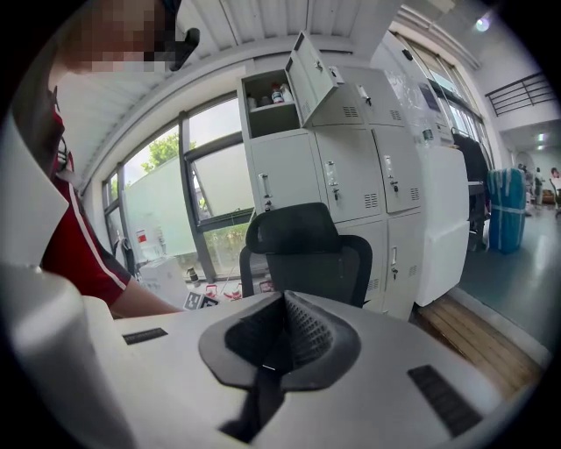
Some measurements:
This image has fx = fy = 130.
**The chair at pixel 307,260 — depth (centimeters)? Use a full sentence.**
Looking through the camera, the chair at pixel 307,260 is about 48.0 centimeters away.

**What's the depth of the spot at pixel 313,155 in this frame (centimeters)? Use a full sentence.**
From the viewpoint of this photo, the spot at pixel 313,155 is 53.8 centimeters away.

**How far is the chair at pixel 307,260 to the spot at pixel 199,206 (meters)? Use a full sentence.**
As the crow flies, the chair at pixel 307,260 to the spot at pixel 199,206 is 1.487 meters.

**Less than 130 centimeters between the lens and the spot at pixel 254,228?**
yes

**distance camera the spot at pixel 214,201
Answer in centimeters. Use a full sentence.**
The range from the camera to the spot at pixel 214,201 is 143.7 centimeters.

